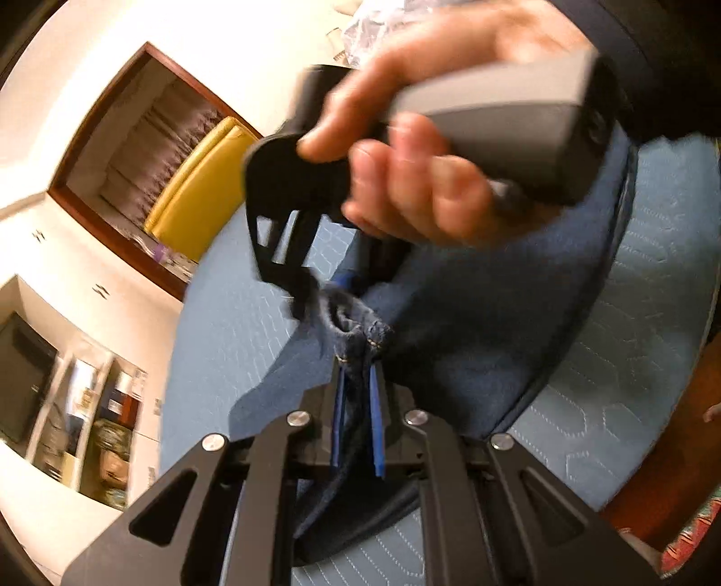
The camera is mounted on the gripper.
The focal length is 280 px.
In this image, the depth of point 152,421 is roughly 44.7in.
From the lens, point 489,521 is about 1.9in away.
The distance from the camera to point 277,362 is 11.6in.
